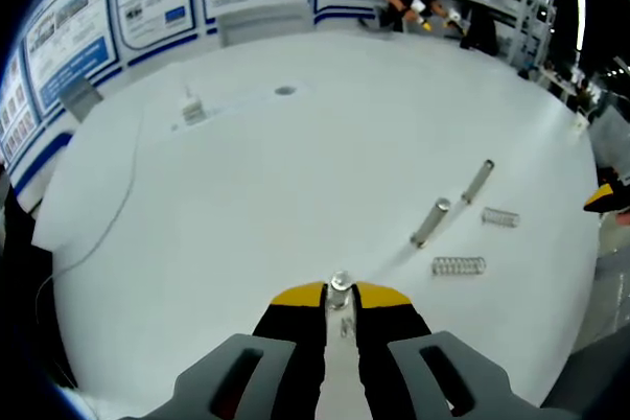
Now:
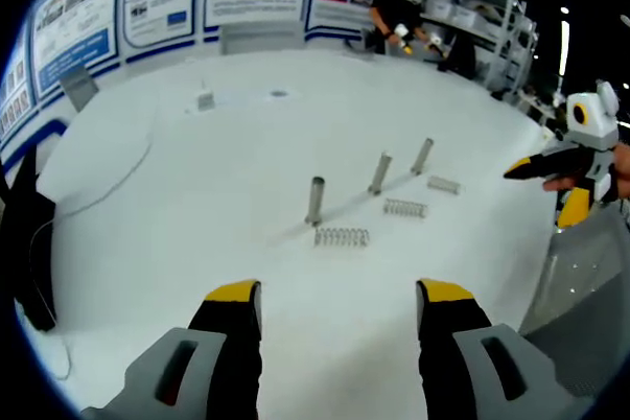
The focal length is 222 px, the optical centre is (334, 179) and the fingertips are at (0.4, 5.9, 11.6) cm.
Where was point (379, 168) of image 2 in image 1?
[430, 218]
